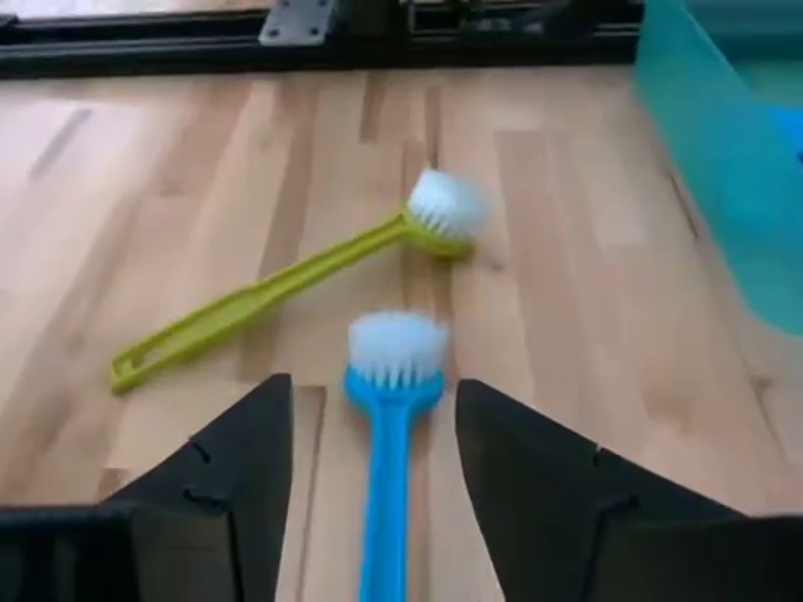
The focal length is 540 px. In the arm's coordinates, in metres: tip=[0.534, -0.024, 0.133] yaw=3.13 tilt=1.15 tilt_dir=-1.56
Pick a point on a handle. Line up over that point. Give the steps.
Handle: at (383, 492)
Going straight down, the gripper lands at: (380, 575)
Gap right in the picture ≈ 0.003 m
Gap up in the picture ≈ 0.028 m
Picture right, in the arm's axes = (cos(yaw), sin(yaw)) = (cos(3.13), sin(3.13)) = (-1.000, 0.012)
Picture up, in the arm's axes = (-sin(yaw), cos(yaw)) = (-0.012, -1.000)
Move = gap right · picture right + gap up · picture up = 0.003 · (-1.000, 0.012) + 0.028 · (-0.012, -1.000) = (-0.003, -0.028) m
Goal = tip + move = (0.534, -0.024) + (-0.003, -0.028) = (0.531, -0.052) m
Length of the move = √((-0.003)² + (-0.028)²) = 0.028 m
Lined up to begin with (within 0.02 m)? 0.028 ≥ 0.02, so no
